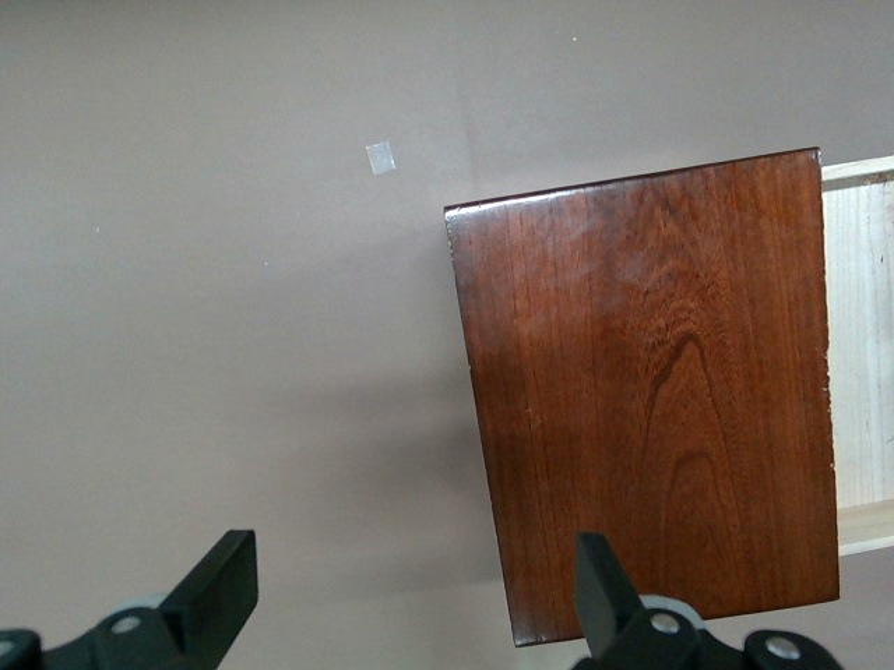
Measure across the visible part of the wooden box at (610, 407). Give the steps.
Physical size: about 25.2 cm
Endpoints: (480, 428), (828, 373)
Size in the image = sqrt((828 - 480)^2 + (428 - 373)^2) = 352 px
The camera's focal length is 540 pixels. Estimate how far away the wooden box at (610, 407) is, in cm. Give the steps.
Depth = focal length * physical size / size in the image = 540 * 25.2 / 352 = 38.7 cm
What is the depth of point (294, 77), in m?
0.548
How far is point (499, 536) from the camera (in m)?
0.406
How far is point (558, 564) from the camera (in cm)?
40.9
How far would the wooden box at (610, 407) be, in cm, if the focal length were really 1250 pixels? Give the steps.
Depth = focal length * physical size / size in the image = 1250 * 25.2 / 352 = 89.5 cm
